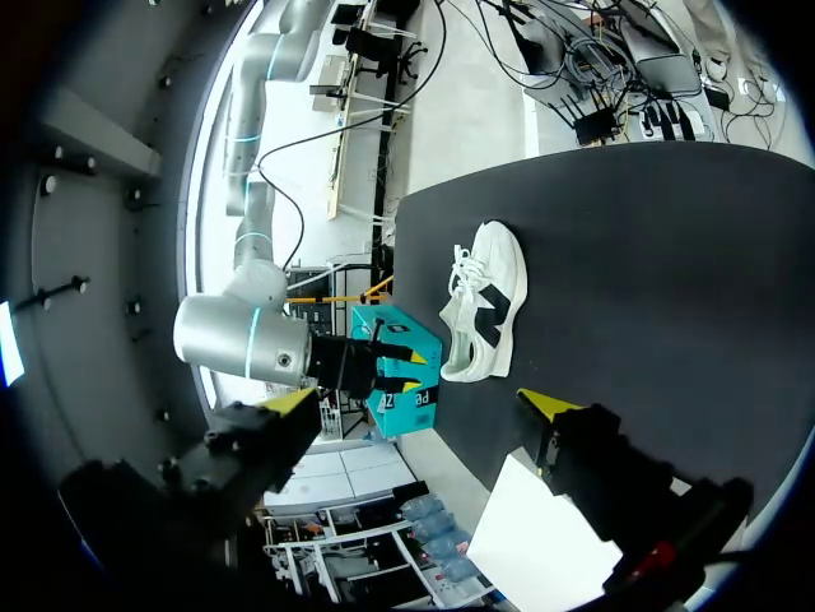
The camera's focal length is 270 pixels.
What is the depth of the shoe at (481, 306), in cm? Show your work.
Real size ≈ 28.0 cm
Opposite edges: (465, 381), (501, 223)
Size in pixels = √((501 − 465)² + (381 − 223)²) = 162 px
Distance = focal length × real size ÷ size in pixels = 270 × 28.0 ÷ 162 = 46.7 cm
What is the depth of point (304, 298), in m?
2.602
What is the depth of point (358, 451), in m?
3.118
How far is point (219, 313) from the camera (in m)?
0.269
